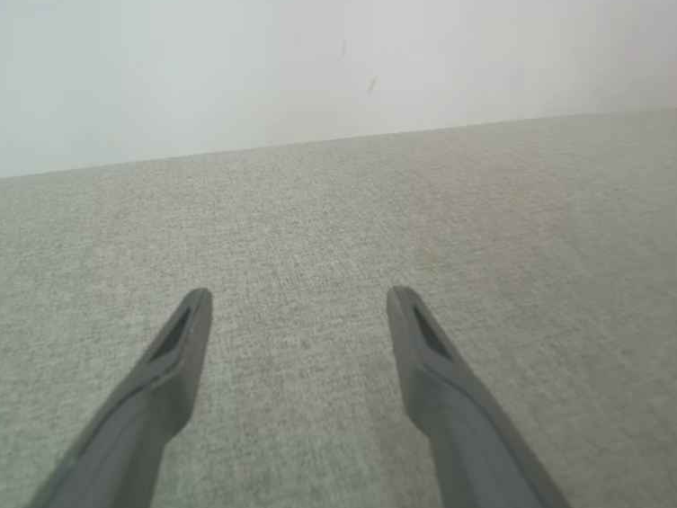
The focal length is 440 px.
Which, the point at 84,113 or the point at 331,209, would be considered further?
the point at 84,113

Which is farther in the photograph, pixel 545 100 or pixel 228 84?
pixel 545 100

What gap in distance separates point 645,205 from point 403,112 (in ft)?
1.104

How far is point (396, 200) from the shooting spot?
209 mm

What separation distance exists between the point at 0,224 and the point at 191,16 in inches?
11.51

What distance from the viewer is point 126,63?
15.65 inches

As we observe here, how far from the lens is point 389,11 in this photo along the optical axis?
1.496 ft

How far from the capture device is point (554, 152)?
0.286 meters

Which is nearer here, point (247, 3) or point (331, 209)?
point (331, 209)

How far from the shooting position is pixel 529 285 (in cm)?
15.4

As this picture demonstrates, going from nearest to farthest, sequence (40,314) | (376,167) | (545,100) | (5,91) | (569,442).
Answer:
(569,442) → (40,314) → (376,167) → (5,91) → (545,100)

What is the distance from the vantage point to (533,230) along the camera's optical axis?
187 millimetres

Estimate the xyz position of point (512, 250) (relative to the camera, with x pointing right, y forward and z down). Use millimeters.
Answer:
(65, 173, -1)

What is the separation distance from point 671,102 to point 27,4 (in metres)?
0.766

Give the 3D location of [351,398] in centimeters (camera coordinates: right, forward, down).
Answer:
(0.4, 11.1, 3.7)

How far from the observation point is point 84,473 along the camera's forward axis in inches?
2.17

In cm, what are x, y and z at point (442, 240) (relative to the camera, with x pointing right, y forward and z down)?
(4.0, 17.7, -0.5)

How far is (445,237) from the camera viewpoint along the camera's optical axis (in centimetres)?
18.0

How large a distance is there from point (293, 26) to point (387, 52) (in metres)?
0.104

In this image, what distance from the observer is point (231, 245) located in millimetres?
170

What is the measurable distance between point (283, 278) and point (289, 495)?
0.251 ft

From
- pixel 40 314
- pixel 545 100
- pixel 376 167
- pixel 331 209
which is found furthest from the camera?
pixel 545 100

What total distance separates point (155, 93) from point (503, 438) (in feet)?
1.459
